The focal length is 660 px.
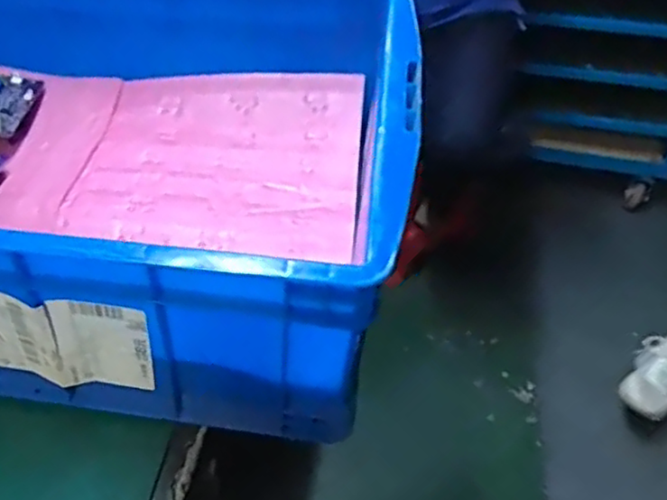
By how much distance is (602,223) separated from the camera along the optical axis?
1864 millimetres

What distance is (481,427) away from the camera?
132.1 centimetres

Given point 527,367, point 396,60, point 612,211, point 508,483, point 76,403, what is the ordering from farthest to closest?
1. point 612,211
2. point 527,367
3. point 508,483
4. point 396,60
5. point 76,403

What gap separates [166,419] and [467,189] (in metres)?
1.10

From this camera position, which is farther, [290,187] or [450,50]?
[450,50]

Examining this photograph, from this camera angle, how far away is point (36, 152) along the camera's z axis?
2.248 feet

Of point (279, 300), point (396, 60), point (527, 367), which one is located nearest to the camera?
point (279, 300)

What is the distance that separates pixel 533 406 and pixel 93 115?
1071mm

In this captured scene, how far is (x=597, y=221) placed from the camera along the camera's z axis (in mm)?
1872

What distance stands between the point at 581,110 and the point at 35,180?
4.629 ft

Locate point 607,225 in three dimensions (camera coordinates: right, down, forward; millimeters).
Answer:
(694, -55, 1862)

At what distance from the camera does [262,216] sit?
0.63 m

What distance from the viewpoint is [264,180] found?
2.217ft

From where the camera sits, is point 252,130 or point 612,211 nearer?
point 252,130

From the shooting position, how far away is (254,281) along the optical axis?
401mm

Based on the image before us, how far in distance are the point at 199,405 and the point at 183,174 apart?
0.837 feet

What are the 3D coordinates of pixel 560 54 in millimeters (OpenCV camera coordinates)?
(488, -426, 1616)

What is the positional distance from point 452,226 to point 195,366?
1.14m

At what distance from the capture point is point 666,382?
134.8 cm

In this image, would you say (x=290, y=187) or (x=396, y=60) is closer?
(x=396, y=60)

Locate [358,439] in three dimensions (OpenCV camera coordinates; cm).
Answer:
(4.4, 36.7, 126.5)

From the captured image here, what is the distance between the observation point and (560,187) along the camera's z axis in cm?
194.3

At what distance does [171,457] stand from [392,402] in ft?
2.75
